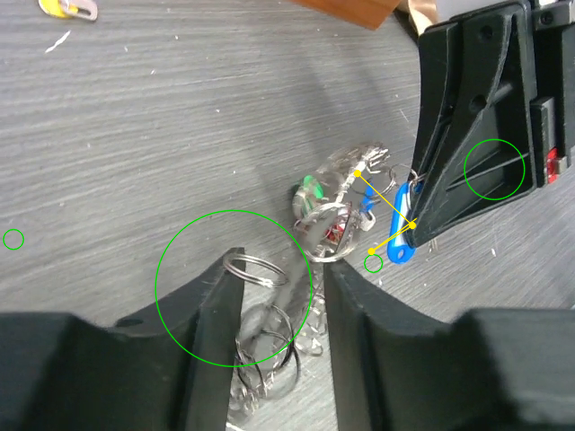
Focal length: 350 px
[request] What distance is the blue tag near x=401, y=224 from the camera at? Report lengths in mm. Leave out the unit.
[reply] 197
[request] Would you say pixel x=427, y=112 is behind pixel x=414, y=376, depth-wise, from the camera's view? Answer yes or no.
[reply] Yes.
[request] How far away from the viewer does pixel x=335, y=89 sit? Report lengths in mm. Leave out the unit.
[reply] 342
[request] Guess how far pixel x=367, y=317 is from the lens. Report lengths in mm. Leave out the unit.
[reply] 77
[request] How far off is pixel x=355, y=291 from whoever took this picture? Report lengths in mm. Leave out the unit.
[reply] 96
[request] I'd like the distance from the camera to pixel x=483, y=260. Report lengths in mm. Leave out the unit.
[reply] 352
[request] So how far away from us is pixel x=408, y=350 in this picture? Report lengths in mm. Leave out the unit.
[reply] 46
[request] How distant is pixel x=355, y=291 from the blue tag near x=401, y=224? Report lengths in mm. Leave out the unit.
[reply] 112
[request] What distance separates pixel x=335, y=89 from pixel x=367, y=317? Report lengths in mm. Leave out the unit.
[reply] 304
